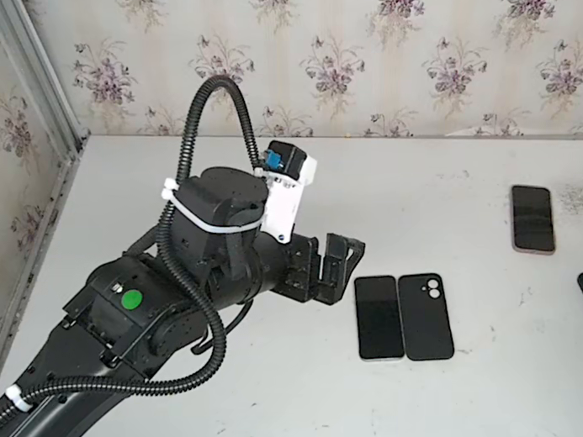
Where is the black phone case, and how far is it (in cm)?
(427, 321), 97.9 cm
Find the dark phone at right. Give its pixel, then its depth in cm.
(529, 205), 114.0 cm
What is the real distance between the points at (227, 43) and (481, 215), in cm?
56.7
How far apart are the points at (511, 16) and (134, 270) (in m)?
0.879
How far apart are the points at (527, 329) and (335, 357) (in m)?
0.310
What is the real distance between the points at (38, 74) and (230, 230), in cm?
81.7
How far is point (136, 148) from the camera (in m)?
1.246
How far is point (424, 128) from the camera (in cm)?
127.1
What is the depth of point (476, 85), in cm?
121.4
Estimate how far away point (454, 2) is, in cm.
109.0
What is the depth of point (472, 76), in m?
1.202
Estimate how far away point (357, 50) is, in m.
1.162
